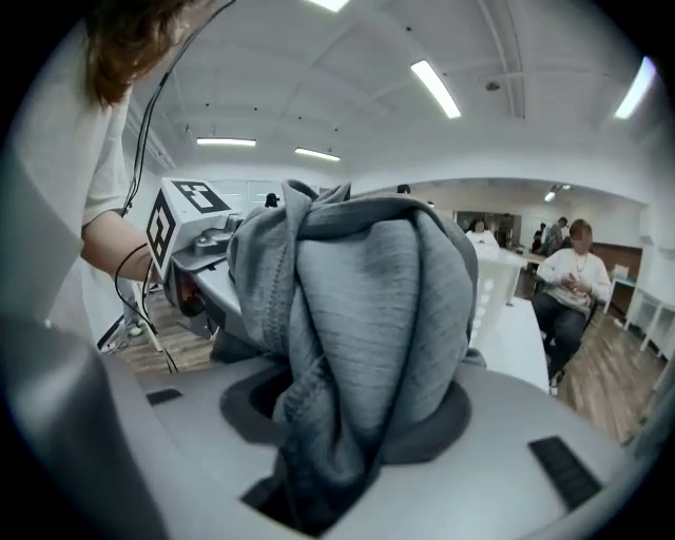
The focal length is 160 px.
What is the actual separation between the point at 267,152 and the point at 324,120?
187.0 centimetres

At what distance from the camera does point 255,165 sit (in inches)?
144.65

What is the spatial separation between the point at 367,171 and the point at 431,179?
6.895 ft

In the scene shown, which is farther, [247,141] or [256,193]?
[256,193]

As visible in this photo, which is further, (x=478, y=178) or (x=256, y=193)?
(x=256, y=193)

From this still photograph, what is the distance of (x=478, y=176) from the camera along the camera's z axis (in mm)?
2372

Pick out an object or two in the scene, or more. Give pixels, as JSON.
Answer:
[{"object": "garment", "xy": [369, 307]}]

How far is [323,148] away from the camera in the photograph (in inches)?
172.23

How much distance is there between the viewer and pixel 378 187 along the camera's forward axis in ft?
14.329

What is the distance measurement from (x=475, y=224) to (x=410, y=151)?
8.492 ft

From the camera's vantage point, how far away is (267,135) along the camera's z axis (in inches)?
132.13

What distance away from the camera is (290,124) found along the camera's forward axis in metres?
3.119

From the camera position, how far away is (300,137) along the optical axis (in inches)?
146.34

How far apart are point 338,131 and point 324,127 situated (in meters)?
0.421

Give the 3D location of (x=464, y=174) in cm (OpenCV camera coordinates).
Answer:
(254.7, -197.3, 257.3)

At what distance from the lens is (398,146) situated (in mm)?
3500

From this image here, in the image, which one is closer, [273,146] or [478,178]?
[478,178]

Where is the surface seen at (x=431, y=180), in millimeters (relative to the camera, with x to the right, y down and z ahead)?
(2072, -2050, 3170)
